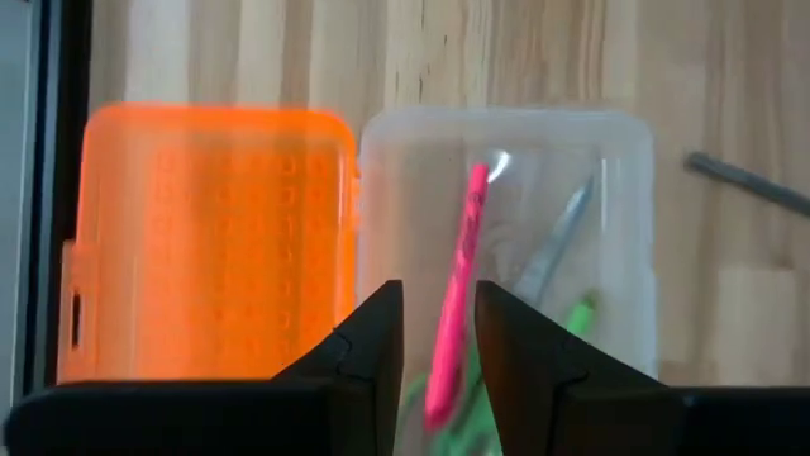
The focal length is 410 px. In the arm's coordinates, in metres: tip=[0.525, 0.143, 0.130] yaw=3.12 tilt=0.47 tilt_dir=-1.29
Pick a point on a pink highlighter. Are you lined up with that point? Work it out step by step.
Pink highlighter: at (443, 392)
Going straight down, the gripper lands at: (458, 288)
Error right in the image ≈ -0.008 m
Error up in the image ≈ -0.050 m
Image right, in the arm's axes = (cos(yaw), sin(yaw)) = (cos(3.12), sin(3.12)) = (-1.000, 0.022)
Image up, in the arm's axes = (-sin(yaw), cos(yaw)) = (-0.022, -1.000)
Move = error right × image right + error up × image up = -0.008 × (-1.000, 0.022) + (-0.050) × (-0.022, -1.000) = (0.009, 0.050) m
New position = tip + move = (0.525, 0.143) + (0.009, 0.050) = (0.534, 0.193) m
Length of the move = √(0.009² + 0.050²) = 0.051 m
Lined up (within 0.02 m)? 0.051 ≥ 0.02, so no
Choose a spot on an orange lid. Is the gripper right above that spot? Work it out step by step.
Orange lid: at (209, 267)
Going straight down, the gripper lands at: (458, 288)
Error right in the image ≈ -0.137 m
Error up in the image ≈ 0.011 m
Image right, in the arm's axes = (cos(yaw), sin(yaw)) = (cos(3.12), sin(3.12)) = (-1.000, 0.022)
Image up, in the arm's axes = (-sin(yaw), cos(yaw)) = (-0.022, -1.000)
Move = error right × image right + error up × image up = -0.137 × (-1.000, 0.022) + 0.011 × (-0.022, -1.000) = (0.137, -0.014) m
New position = tip + move = (0.525, 0.143) + (0.137, -0.014) = (0.662, 0.129) m
Length of the move = √(0.137² + (-0.014)²) = 0.138 m
Lined up (within 0.02 m)? 0.138 ≥ 0.02, so no
